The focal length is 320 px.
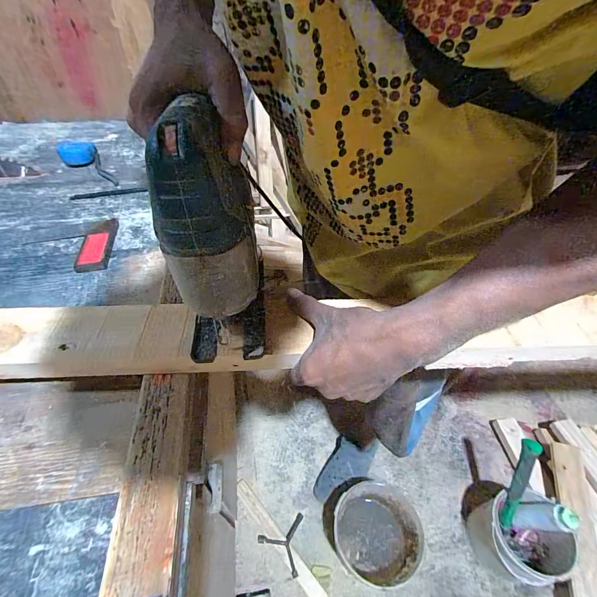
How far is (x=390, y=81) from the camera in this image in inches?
6.90

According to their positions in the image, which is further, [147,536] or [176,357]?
[176,357]

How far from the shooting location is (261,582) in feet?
2.590

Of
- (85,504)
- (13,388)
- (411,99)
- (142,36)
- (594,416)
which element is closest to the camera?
(411,99)

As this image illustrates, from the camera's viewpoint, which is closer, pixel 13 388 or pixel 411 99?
pixel 411 99

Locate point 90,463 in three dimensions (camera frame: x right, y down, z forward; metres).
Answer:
(-0.193, 0.153, 0.296)

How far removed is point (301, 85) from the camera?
19.1 centimetres

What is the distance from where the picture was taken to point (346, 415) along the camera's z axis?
3.226ft

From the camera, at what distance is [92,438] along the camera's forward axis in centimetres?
31.0

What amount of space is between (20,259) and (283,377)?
2.793 ft

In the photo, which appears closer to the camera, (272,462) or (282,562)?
(282,562)

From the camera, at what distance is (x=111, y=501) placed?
27.6 cm

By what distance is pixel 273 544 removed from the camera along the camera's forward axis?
0.841 meters

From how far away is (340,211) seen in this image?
286 millimetres

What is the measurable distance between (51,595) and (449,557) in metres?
0.965

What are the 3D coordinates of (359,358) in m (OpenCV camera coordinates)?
(0.051, 0.050, 0.268)

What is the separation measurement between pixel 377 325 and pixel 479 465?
3.396 feet

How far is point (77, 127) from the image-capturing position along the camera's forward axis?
2.710 feet

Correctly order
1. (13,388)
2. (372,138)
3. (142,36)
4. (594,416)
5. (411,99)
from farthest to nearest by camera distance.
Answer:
(142,36)
(594,416)
(13,388)
(372,138)
(411,99)

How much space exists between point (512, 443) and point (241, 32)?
123.5 cm

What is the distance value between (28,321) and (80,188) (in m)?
0.410

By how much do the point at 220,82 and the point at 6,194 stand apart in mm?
628

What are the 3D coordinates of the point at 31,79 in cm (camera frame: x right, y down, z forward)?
(-112.0, -92.0, 133.9)
